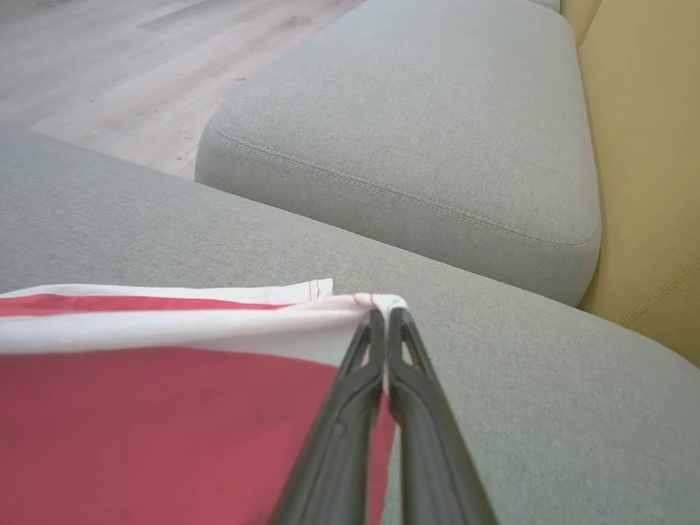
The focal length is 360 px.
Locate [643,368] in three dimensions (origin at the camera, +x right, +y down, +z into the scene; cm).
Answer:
(24.3, 8.7, 26.8)

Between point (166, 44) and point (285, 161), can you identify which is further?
point (166, 44)

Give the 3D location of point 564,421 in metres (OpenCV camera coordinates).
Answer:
(0.144, 0.106, 0.221)

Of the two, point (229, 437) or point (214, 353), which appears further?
point (214, 353)

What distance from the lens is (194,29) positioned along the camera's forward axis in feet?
5.122

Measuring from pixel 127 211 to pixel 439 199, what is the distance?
31.1 cm

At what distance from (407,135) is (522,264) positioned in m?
0.218

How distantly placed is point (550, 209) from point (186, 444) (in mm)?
438

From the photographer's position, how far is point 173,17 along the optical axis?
1.624 m

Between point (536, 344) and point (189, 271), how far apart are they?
268 mm

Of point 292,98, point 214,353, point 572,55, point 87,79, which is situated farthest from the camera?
point 87,79

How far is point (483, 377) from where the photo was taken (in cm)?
23.6

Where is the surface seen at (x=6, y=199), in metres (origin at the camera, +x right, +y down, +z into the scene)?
(-0.276, -0.050, 0.306)

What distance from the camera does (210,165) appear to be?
1.625 ft

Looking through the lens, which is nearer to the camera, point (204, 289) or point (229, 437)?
point (229, 437)

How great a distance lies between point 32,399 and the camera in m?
0.189

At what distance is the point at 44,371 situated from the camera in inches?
7.76

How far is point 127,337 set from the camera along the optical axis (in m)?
0.207

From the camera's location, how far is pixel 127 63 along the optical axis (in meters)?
1.327

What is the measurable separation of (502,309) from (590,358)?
0.258 feet

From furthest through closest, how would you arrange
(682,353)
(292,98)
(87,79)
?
(87,79), (292,98), (682,353)

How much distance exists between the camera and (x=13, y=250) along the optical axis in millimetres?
266

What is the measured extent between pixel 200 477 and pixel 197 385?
47 mm
